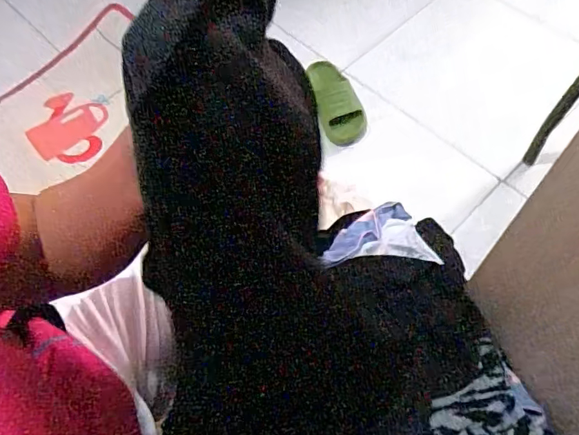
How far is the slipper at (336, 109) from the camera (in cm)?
113.9
